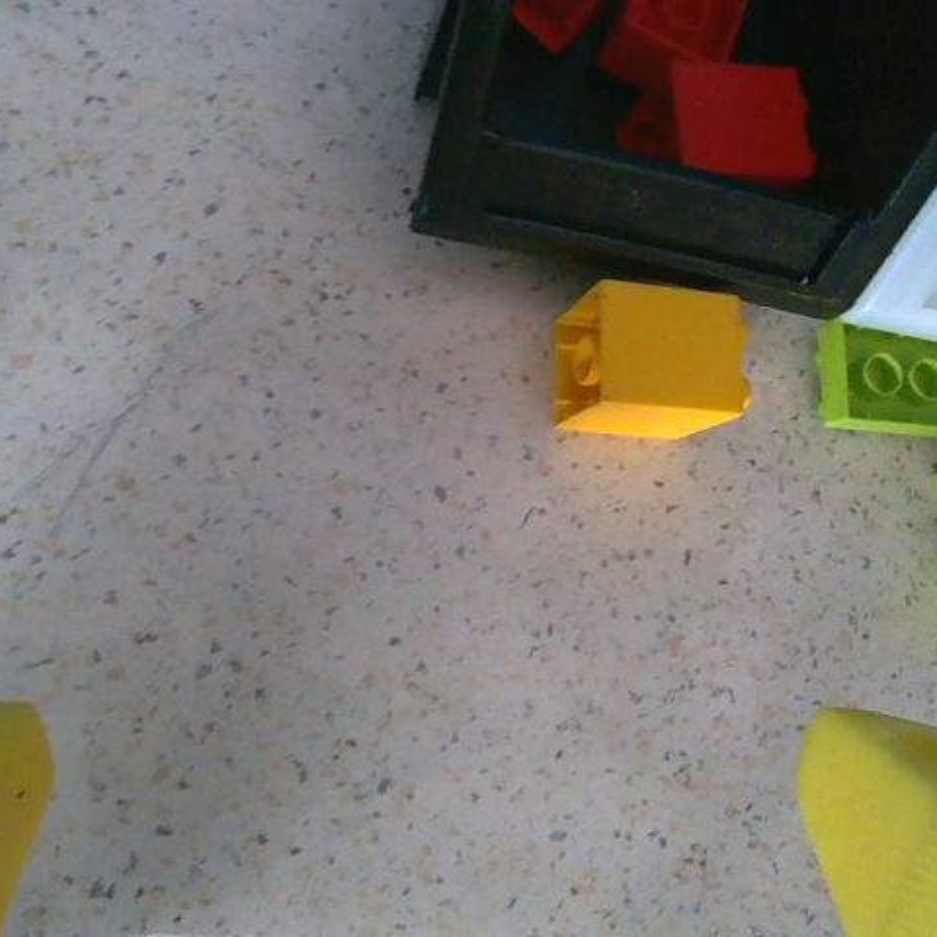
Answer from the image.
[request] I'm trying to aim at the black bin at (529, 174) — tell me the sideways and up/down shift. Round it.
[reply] right by 1 inch, up by 2 inches
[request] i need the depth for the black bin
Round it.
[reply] about 7 inches
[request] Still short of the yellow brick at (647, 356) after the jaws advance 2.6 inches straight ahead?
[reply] yep
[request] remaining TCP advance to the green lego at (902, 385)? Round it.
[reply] about 6 inches
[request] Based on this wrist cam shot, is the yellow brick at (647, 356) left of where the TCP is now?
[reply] nope
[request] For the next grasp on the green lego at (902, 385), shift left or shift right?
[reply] right
